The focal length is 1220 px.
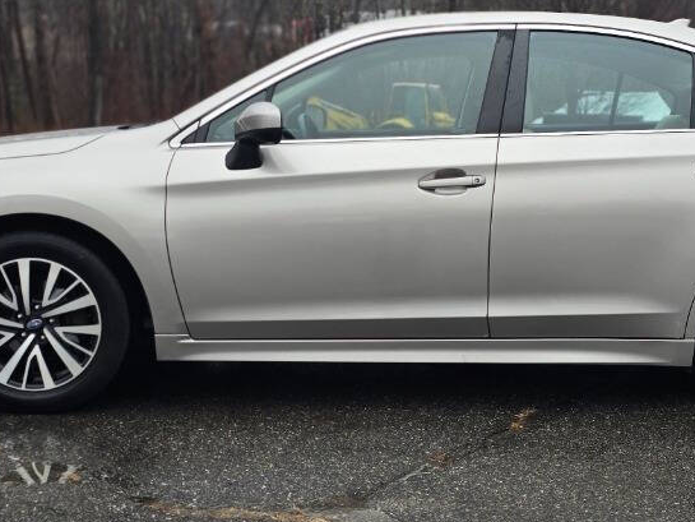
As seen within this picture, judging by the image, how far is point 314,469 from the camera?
14.7ft

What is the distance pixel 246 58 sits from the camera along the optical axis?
41.1 metres

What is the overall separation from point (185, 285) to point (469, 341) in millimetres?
1191

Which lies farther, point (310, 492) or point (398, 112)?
point (398, 112)

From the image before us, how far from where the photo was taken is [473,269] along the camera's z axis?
4998 mm

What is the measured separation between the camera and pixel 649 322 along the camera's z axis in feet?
16.5

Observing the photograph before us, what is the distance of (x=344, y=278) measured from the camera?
5.02 meters

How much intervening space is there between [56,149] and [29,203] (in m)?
0.31

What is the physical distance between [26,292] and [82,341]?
0.30 meters

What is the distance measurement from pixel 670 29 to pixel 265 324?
218 cm

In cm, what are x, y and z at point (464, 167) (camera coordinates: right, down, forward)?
(48, -38, 499)

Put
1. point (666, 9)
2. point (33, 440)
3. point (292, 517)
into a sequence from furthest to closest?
point (666, 9) > point (33, 440) > point (292, 517)

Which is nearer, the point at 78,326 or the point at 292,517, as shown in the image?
the point at 292,517

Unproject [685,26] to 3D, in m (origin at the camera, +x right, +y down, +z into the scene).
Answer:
(1.51, -1.05, 5.33)

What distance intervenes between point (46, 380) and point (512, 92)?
2267mm

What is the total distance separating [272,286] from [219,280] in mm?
213

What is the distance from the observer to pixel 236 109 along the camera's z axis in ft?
16.9

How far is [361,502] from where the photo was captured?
4155 millimetres

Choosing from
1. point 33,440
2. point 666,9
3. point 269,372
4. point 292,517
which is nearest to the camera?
point 292,517

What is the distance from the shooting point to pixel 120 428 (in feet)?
16.4

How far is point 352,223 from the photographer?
4988 mm

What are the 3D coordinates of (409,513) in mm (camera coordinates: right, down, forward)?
(210, 835, 4054)

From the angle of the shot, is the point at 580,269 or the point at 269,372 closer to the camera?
the point at 580,269
